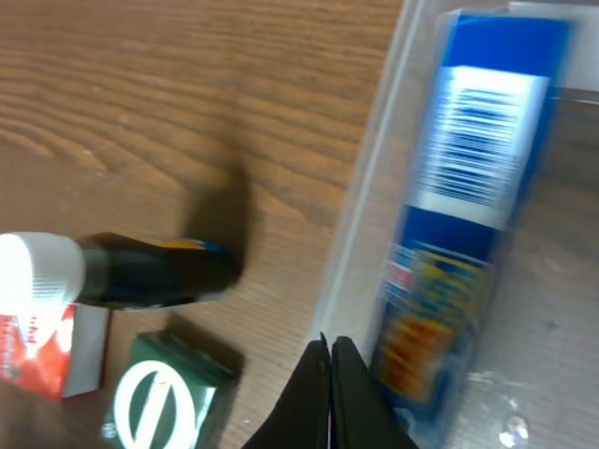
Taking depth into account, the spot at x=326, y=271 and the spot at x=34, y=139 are 26.8 centimetres apart.
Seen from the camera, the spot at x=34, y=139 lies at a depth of 33.2 centimetres.
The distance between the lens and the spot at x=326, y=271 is 21.3 centimetres.
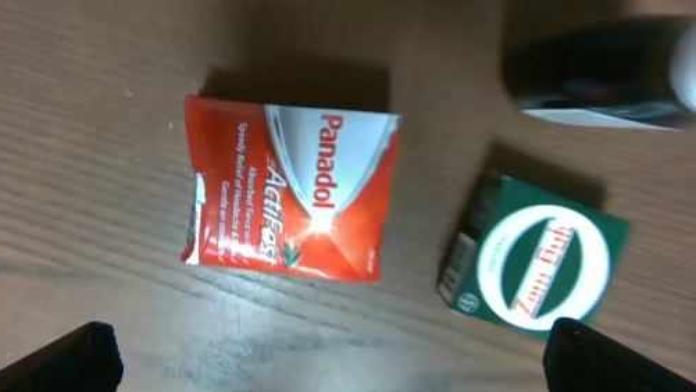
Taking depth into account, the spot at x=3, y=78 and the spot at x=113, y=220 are 8.0 centimetres apart.
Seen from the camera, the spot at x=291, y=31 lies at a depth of 19.8 centimetres.
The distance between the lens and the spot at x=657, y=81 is 13.1 centimetres.
